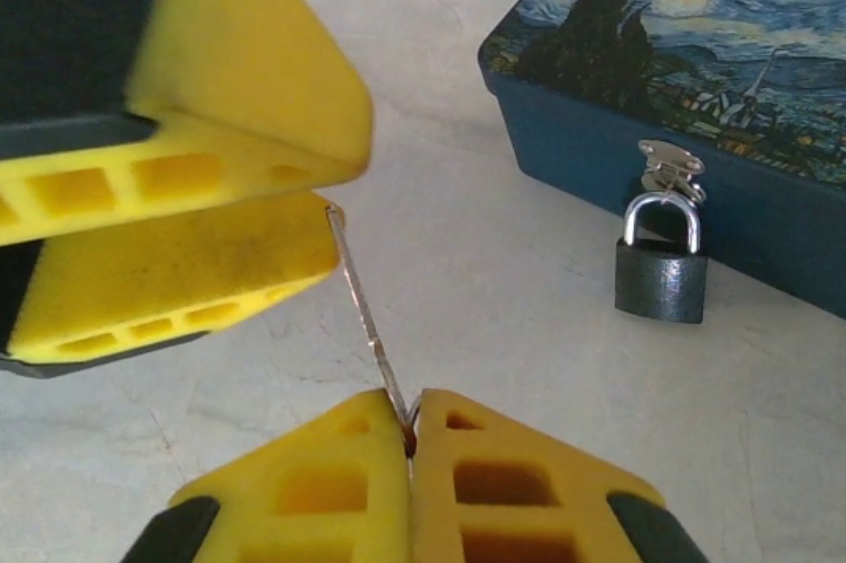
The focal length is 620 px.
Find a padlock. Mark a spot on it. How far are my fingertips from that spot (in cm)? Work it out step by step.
Where the fingertips would meet: at (409, 430), depth ≈ 9.3 cm
Padlock: at (661, 272), depth ≈ 22.5 cm
Forward = object depth − fingertip depth = 22.5 − 9.3 = 13.2 cm
Right of the fingertips ≈ 9.4 cm
Down from the fingertips ≈ -0.7 cm
Distance = √(forward² + right² + down²) = √(13.2² + 9.4² + (-0.7)²) = 16.2 cm
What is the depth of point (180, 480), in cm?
27.2
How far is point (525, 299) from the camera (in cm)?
26.4
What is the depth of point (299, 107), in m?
0.076
